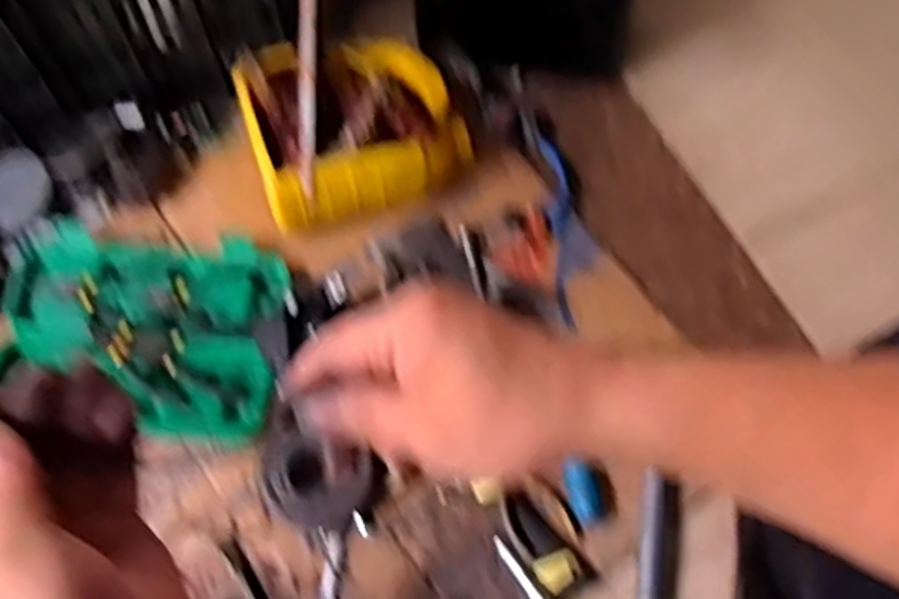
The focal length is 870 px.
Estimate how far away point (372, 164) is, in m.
0.896
